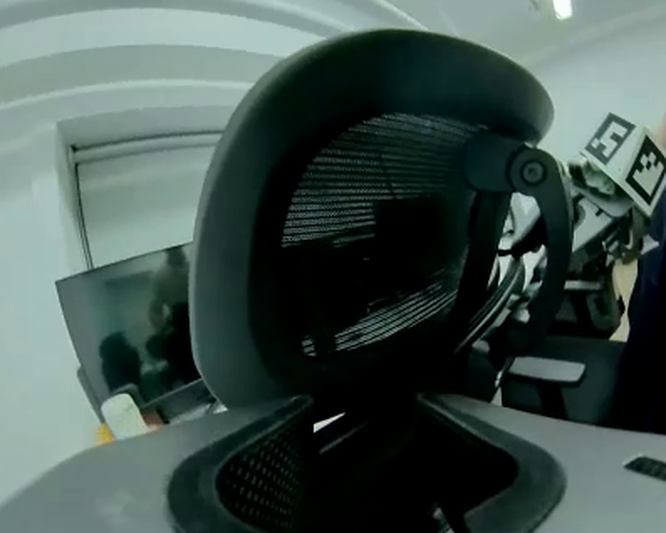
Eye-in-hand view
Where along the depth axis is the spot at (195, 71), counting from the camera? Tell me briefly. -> Estimated at 84.0 cm.
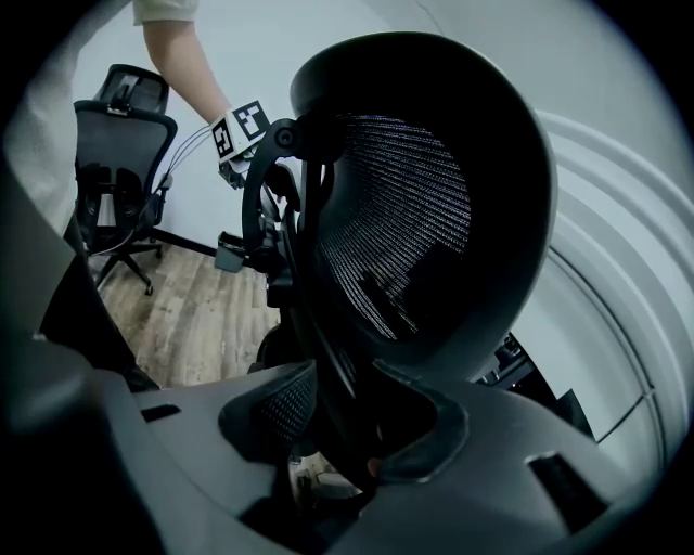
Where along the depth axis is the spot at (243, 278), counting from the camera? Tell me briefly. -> Estimated at 135.1 cm.
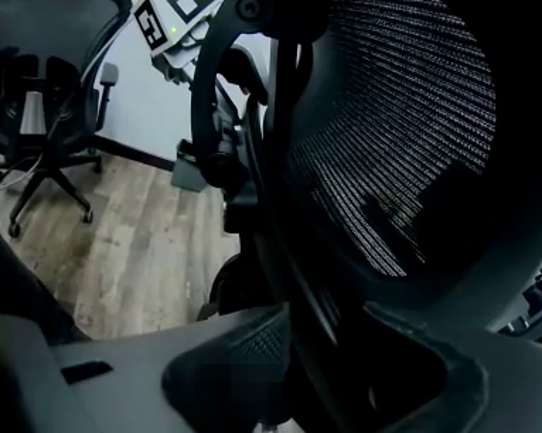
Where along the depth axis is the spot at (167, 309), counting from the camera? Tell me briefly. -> Estimated at 97.4 cm.
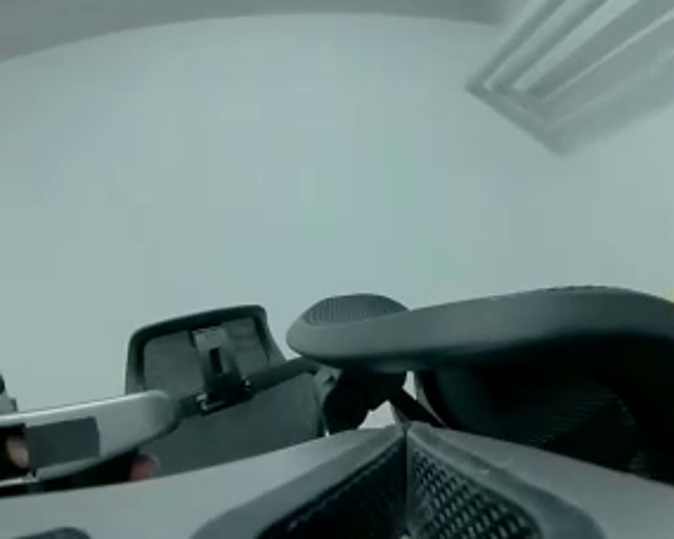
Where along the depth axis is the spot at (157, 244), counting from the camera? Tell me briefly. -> Estimated at 132.3 cm.
